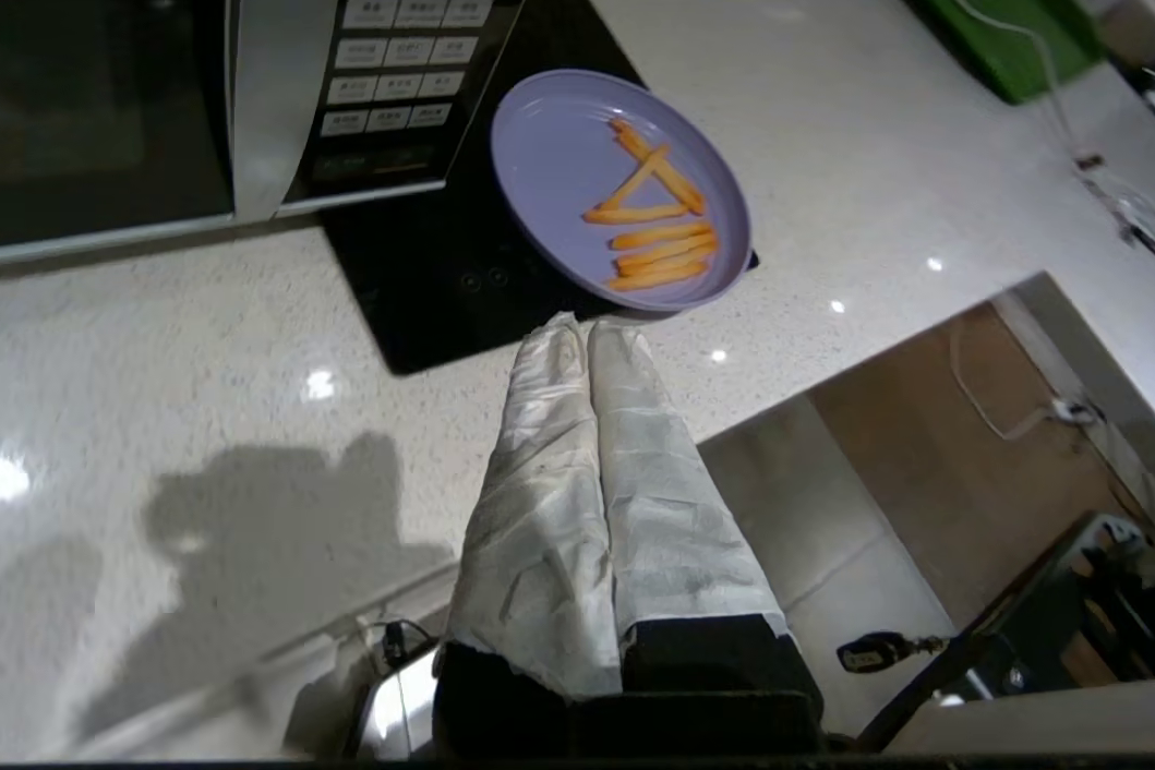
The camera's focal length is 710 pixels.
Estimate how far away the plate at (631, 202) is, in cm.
46.7
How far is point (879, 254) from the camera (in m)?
0.608
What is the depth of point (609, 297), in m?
0.430
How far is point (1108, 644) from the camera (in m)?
0.559
